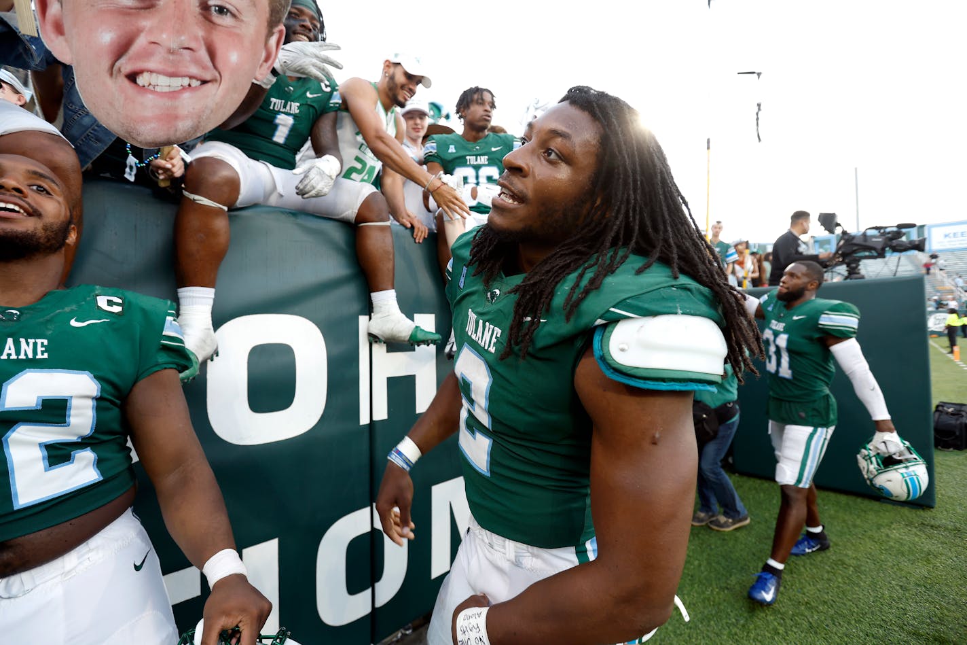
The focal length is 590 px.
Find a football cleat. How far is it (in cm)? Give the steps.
Location: (398, 330)
Edge pixels: (369, 325), (441, 339)
Span in pixels = sqrt((441 - 369)^2 + (339 - 325)^2) = 73 px
Actual span ≈ 24.8 cm
Depth = focal length * actual span / span in pixels = 590 * 24.8 / 73 = 200.4 cm
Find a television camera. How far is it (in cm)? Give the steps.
Location: (866, 244)
Edge pixels: (836, 245), (925, 240)
Span in pixels = sqrt((925 - 836)^2 + (245 - 240)^2) = 89 px
Actual span ≈ 74.2 cm
Depth = focal length * actual span / span in pixels = 590 * 74.2 / 89 = 491.9 cm
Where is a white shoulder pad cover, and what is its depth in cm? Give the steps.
Location: (666, 344)
Edge pixels: (602, 344), (726, 348)
Span in pixels = sqrt((726 - 602)^2 + (348 - 344)^2) = 124 px
Actual span ≈ 18.8 cm
Depth = focal length * actual span / span in pixels = 590 * 18.8 / 124 = 89.5 cm
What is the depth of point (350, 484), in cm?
194.5
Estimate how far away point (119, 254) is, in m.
1.476
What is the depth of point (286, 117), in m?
1.884
